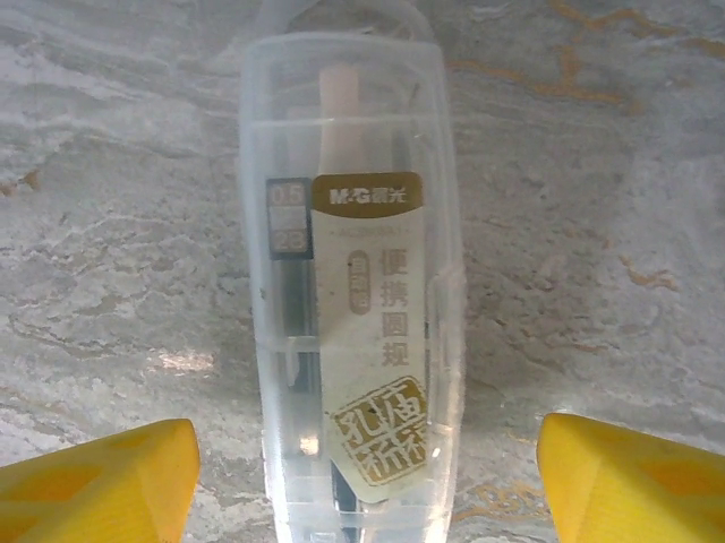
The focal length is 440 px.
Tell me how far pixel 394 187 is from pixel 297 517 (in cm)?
8.3

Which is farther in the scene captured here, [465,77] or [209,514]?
[209,514]

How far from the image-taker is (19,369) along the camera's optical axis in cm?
11.8

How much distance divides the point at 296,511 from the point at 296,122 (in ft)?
0.306

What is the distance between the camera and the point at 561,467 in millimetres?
85

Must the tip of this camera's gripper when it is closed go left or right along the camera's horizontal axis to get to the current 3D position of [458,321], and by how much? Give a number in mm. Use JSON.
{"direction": "right", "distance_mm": 22}

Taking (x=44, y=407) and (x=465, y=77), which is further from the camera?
(x=44, y=407)

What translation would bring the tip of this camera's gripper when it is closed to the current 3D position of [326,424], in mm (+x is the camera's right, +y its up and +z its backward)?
(-9, 1, -7)

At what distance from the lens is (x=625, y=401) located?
112mm

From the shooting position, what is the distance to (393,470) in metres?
0.101

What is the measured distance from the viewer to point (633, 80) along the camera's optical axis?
0.096 m

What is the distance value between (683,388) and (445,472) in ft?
0.209

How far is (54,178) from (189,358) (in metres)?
0.055

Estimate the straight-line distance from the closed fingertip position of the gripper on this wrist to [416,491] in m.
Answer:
0.024

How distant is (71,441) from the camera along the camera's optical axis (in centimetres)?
12.2

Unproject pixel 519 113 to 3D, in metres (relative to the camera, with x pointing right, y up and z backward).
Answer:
(0.035, 0.036, -0.099)

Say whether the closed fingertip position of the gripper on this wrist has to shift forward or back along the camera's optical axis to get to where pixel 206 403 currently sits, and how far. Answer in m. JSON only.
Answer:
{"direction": "forward", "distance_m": 0.024}

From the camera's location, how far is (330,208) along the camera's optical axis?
0.297 ft

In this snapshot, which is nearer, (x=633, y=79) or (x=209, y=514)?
(x=633, y=79)

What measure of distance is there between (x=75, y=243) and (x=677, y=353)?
0.153m

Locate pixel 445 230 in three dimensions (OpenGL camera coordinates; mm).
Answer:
(19, 10, -105)

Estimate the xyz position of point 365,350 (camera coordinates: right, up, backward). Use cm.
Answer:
(0.0, -1.7, -9.5)

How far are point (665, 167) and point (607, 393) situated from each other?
56mm

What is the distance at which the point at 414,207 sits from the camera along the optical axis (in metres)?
0.089

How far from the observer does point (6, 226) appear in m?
0.110
